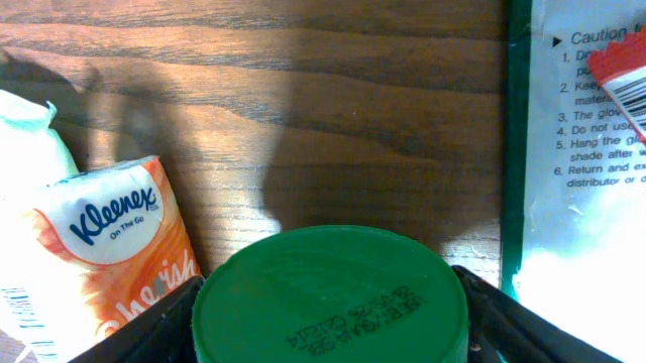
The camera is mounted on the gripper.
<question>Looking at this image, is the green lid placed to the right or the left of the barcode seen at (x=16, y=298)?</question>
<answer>right</answer>
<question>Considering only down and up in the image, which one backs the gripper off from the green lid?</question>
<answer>down</answer>
